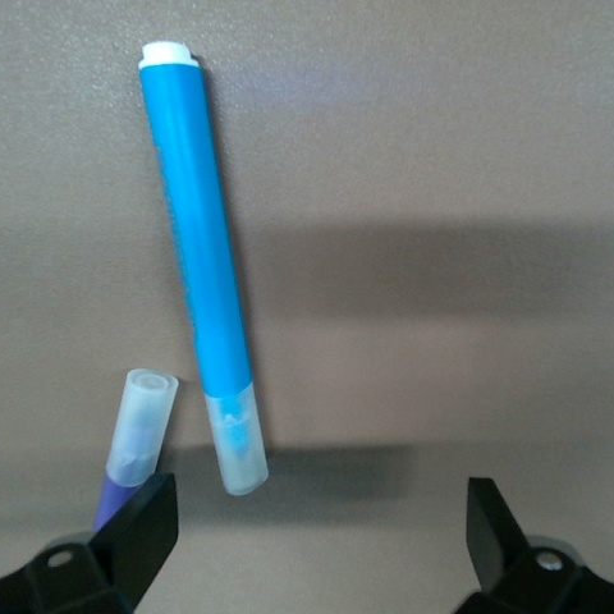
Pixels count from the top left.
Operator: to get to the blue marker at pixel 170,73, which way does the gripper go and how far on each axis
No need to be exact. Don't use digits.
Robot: one inch to the left, five inches up and one inch back
